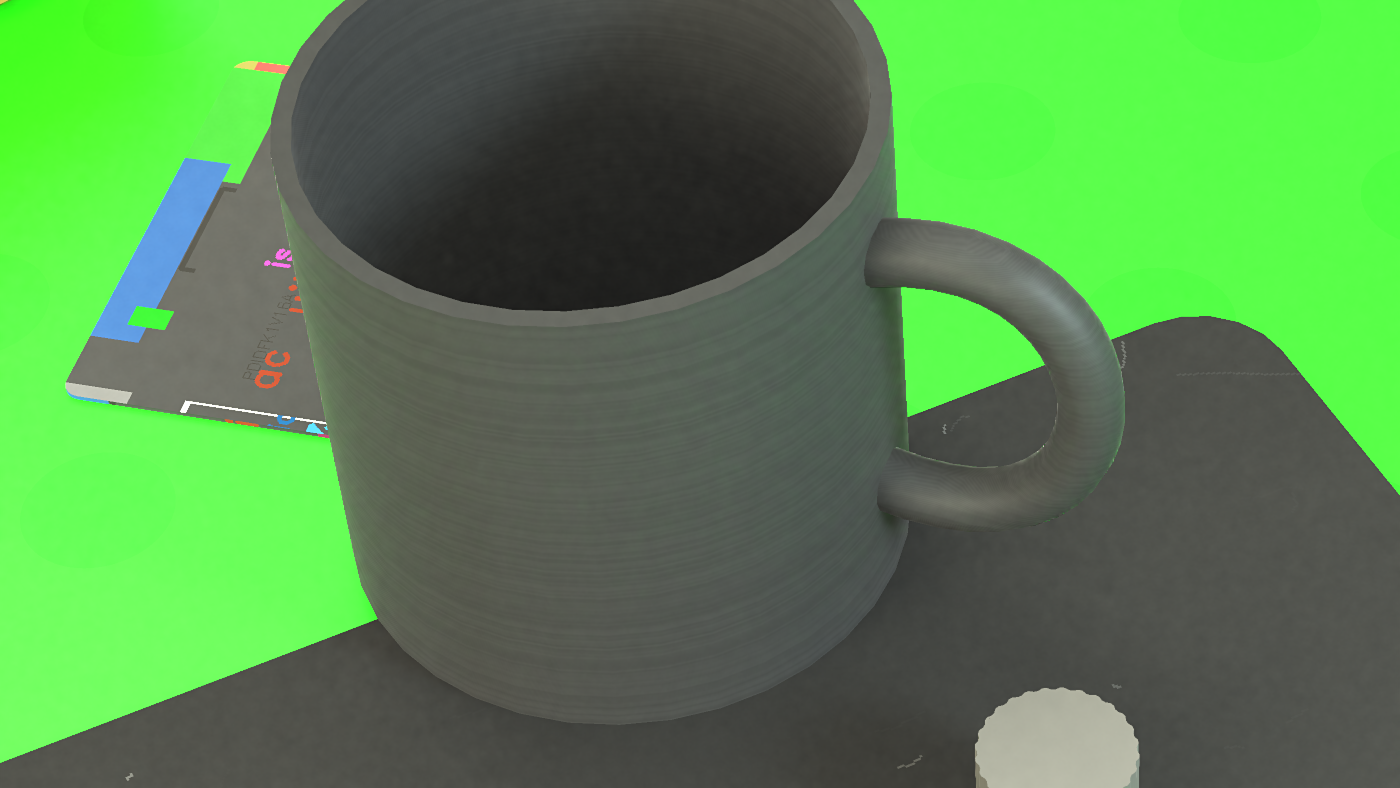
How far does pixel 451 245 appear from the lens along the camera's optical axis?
605 mm

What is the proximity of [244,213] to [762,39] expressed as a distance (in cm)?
12.3

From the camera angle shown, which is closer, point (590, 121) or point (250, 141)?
point (590, 121)

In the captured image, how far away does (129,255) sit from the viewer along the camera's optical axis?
653 millimetres

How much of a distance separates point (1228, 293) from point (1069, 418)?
94 millimetres

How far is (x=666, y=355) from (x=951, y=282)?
44mm

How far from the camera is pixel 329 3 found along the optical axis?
2.283ft

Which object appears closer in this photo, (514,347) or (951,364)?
(514,347)

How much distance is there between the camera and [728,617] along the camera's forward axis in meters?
0.558

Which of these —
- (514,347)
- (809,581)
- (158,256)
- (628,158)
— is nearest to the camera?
(514,347)

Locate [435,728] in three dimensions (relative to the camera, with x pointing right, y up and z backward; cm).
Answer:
(-4.0, -5.1, -57.3)

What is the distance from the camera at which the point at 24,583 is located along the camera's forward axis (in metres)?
0.601

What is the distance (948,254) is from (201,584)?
14.2 cm

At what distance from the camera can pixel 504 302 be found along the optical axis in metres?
0.621

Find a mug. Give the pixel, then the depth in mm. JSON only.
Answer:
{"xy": [656, 426], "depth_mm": 526}

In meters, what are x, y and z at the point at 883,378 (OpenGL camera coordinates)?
(0.027, 0.002, -0.557)

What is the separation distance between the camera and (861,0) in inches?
26.99

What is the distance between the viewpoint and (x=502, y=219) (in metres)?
0.608
